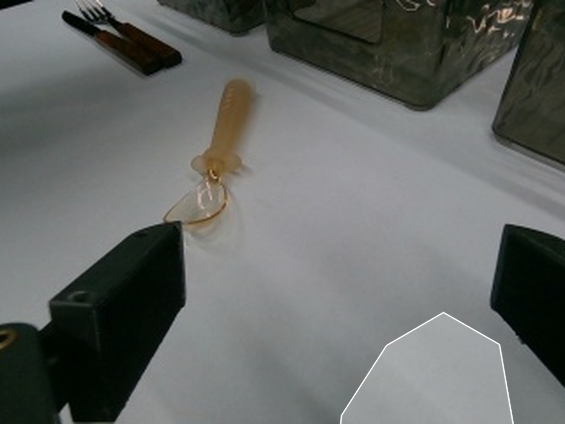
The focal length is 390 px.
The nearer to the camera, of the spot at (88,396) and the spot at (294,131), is the spot at (88,396).
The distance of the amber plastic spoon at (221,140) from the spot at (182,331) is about 0.11m.
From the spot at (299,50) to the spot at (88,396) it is 0.26m.
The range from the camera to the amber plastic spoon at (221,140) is 0.22m.
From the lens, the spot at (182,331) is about 0.15m away.
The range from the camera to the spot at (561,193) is 0.17m.
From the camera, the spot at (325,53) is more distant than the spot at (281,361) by 0.12m.
